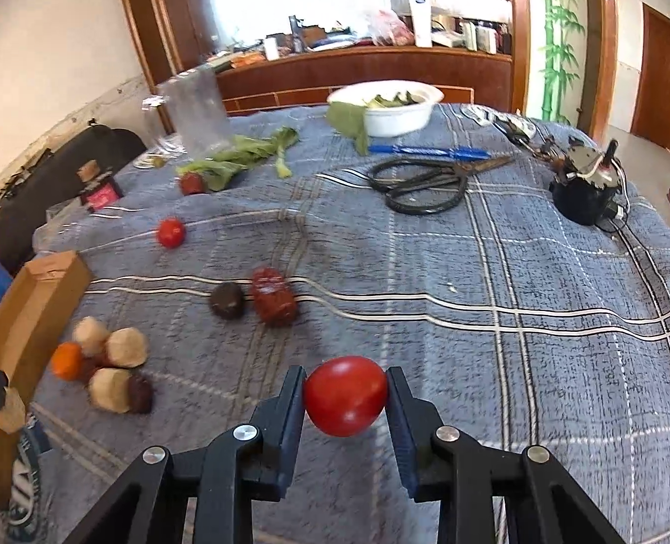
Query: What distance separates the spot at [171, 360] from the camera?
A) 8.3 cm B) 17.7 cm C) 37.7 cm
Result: B)
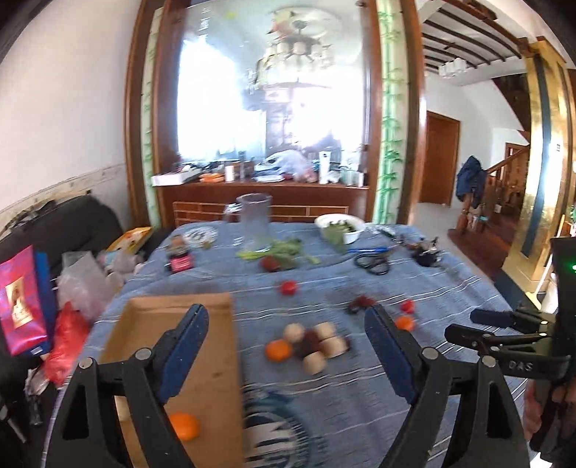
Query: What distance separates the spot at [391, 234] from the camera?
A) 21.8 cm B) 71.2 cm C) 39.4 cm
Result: B)
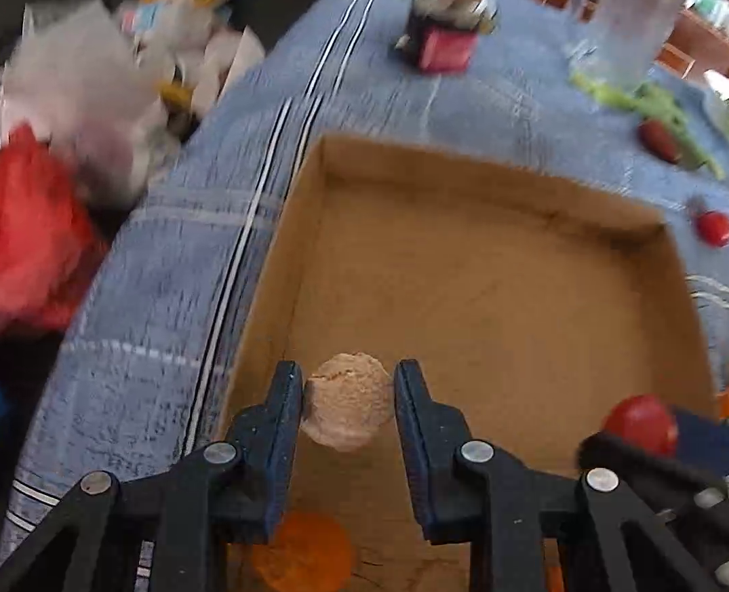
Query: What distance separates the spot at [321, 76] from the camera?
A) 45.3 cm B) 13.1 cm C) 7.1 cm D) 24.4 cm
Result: D)
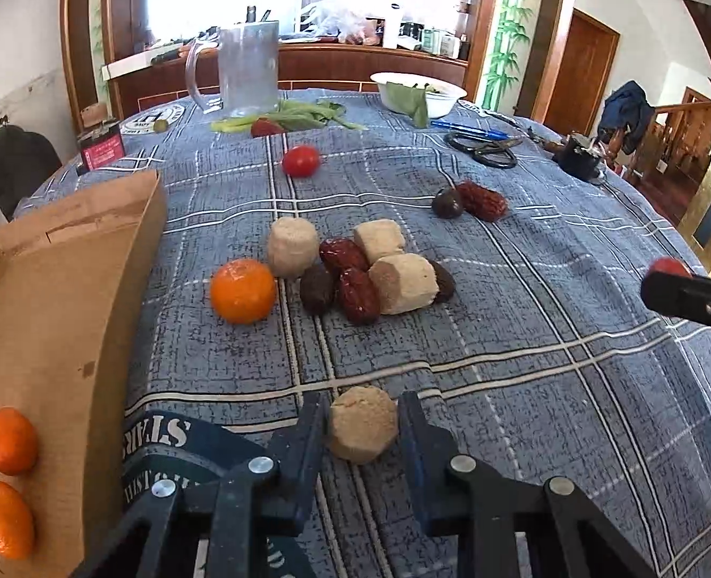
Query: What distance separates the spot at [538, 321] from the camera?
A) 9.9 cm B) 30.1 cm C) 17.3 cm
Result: C)
